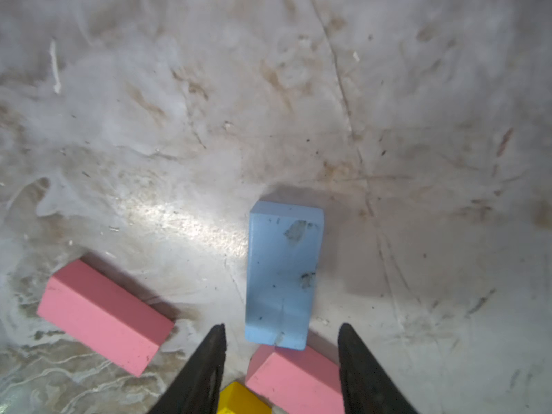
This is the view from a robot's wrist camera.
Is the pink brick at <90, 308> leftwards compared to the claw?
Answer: yes
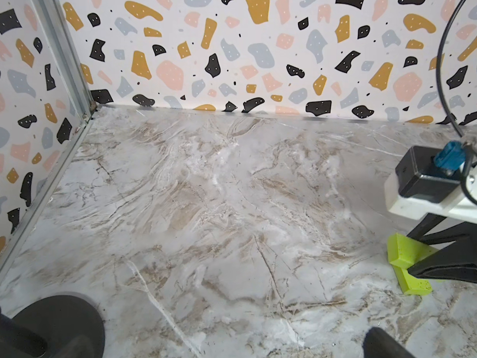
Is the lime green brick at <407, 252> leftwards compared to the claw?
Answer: no
